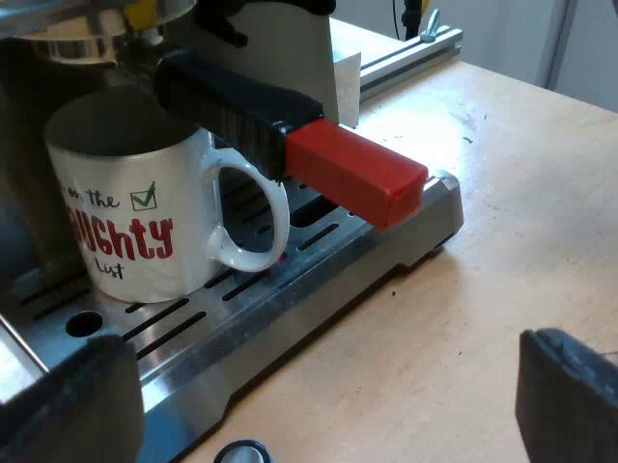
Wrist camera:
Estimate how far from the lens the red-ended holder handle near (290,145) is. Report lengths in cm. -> The red-ended holder handle near (290,145) has a depth from the camera of 19.4 centimeters.
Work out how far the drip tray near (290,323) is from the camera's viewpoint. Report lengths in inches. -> In camera coordinates, the drip tray near (290,323) has a depth of 13.3 inches.
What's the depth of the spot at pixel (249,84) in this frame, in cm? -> Measured from the camera, the spot at pixel (249,84) is 21.4 centimeters away.
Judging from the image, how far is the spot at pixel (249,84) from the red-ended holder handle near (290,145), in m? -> The distance separating the spot at pixel (249,84) and the red-ended holder handle near (290,145) is roughly 0.036 meters.
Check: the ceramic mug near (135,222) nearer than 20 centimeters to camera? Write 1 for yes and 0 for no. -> 0
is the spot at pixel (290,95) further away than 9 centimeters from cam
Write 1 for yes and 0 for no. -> 1
